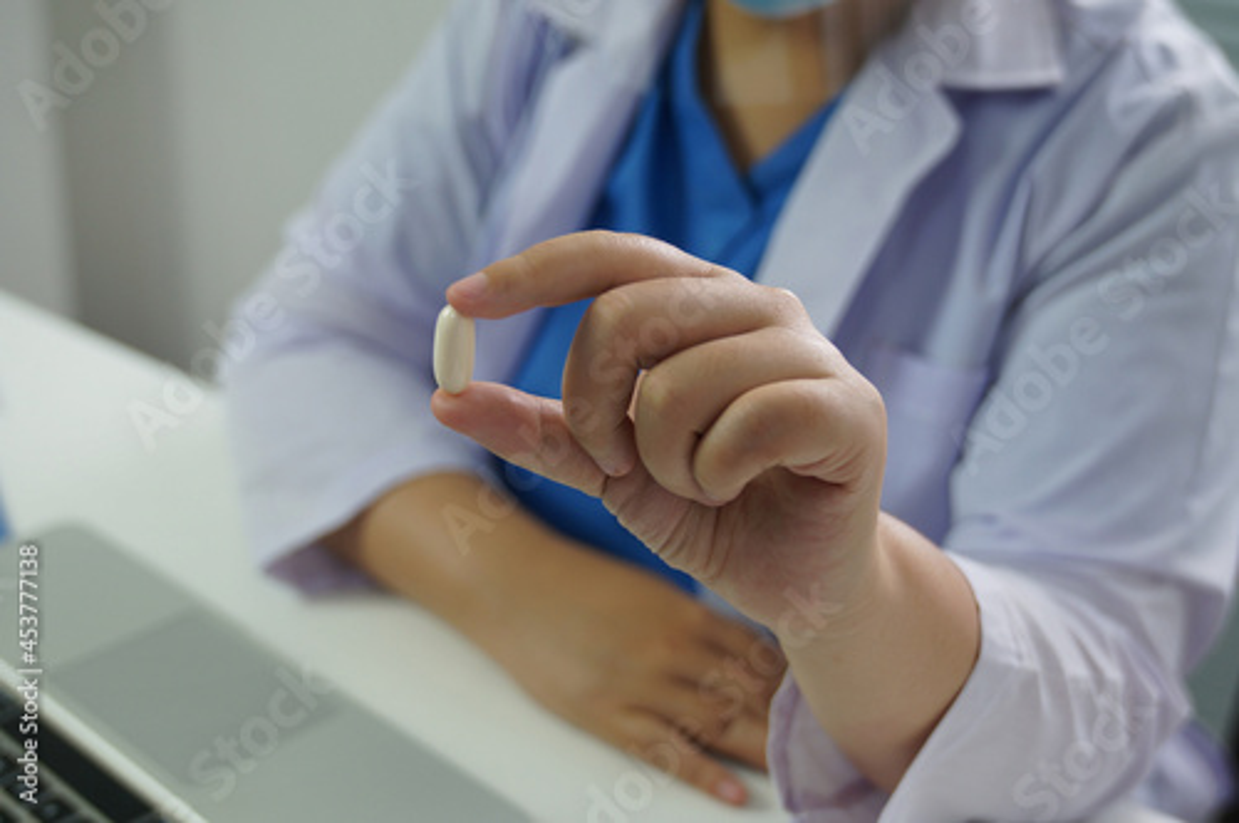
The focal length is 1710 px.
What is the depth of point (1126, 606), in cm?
49.2
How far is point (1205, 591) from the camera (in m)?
0.502
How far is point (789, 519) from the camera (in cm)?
38.5
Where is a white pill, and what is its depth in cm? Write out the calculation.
Position in the image: (454, 350)
Edge pixels: (449, 306), (454, 392)
Apparent size = √((454 − 449)² + (392 − 306)²) = 86 px
Physical size ≈ 1.8 cm
Distance from the camera = focal length × physical size / apparent size = 1710 × 1.8 / 86 = 35.8 cm
